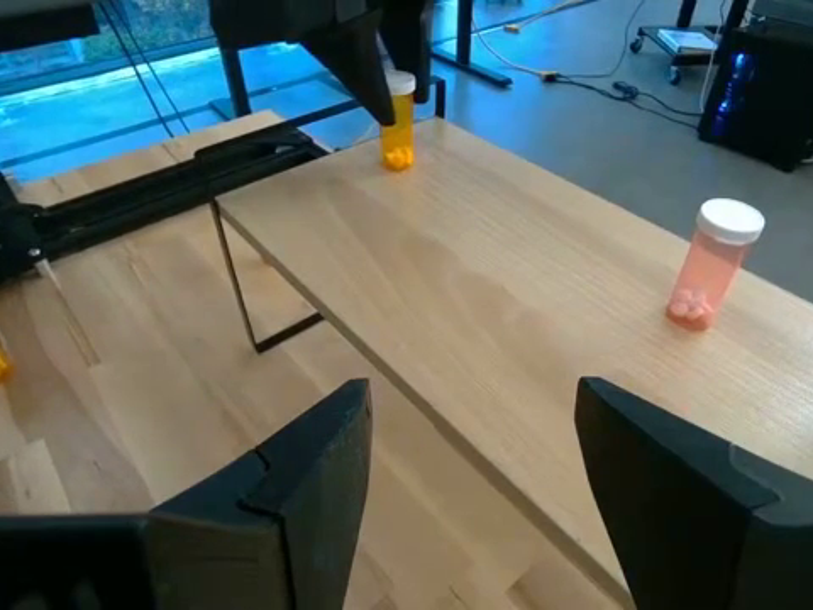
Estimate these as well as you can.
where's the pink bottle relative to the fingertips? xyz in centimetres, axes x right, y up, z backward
(12.1, 5.5, -13.0)

